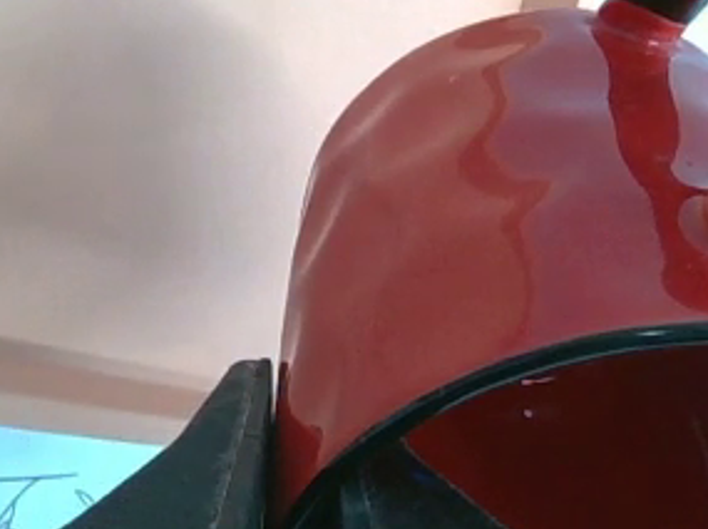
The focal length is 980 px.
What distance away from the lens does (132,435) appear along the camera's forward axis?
0.223 meters

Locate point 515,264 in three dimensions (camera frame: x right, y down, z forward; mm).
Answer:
(16, 0, 99)

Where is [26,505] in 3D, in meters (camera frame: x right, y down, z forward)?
(-0.085, 0.062, 0.247)

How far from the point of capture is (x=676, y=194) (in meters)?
0.104

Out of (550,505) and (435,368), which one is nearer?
(435,368)

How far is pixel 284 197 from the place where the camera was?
0.886ft

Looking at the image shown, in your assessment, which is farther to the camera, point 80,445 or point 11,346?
point 80,445

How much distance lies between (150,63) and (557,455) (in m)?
0.136

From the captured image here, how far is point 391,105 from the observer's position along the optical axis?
14.2 centimetres

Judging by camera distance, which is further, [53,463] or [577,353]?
[53,463]

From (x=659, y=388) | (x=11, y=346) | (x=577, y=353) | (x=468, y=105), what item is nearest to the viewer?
(x=577, y=353)

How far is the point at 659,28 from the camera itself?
13.7 centimetres

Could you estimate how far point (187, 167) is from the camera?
24.6 cm

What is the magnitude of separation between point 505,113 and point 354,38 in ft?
0.525

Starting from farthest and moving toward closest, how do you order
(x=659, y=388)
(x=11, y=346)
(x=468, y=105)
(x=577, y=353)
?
1. (x=11, y=346)
2. (x=659, y=388)
3. (x=468, y=105)
4. (x=577, y=353)

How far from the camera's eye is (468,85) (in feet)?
0.436

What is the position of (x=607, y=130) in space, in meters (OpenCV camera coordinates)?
(0.030, -0.016, 0.117)

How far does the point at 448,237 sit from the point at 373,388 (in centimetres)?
2.0

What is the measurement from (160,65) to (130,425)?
3.40 inches

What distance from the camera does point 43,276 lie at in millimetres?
224

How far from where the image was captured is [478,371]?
0.091 metres

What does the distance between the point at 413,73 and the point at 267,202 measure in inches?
4.93

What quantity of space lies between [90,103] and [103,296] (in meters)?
0.047
